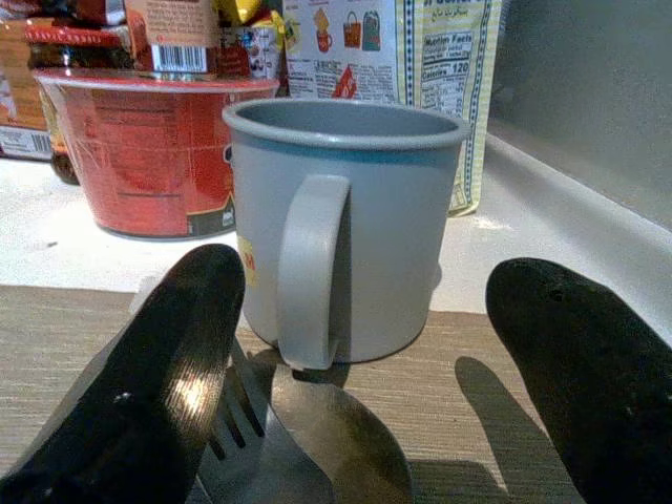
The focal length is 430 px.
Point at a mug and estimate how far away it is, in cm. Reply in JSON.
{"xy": [343, 181], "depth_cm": 10.9}
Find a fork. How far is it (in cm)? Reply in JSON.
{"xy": [253, 462], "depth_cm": 10.3}
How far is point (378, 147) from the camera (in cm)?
10.8
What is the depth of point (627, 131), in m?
0.227
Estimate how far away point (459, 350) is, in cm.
15.4
